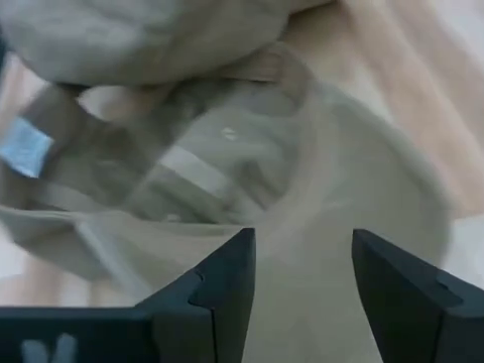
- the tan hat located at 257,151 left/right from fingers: 21 mm left
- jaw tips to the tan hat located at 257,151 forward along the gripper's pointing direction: 113 mm
